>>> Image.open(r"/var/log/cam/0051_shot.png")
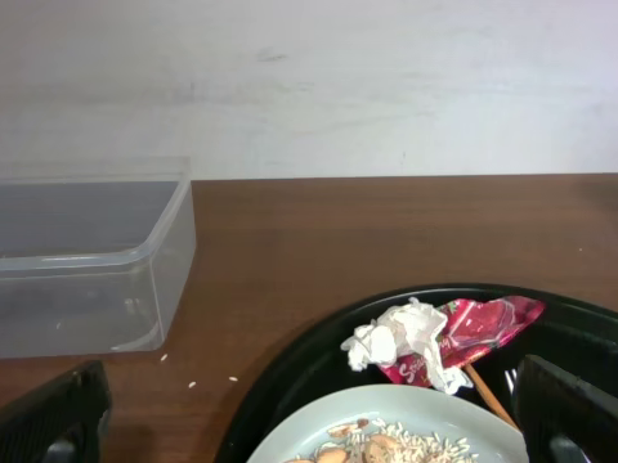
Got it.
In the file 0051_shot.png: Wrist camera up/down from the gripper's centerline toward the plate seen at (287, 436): Down.
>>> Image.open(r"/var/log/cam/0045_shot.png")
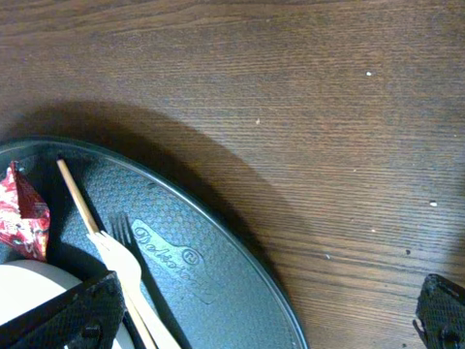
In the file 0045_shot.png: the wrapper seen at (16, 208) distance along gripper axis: 5.7 inches.
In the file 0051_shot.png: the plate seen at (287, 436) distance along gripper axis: 3.7 inches.
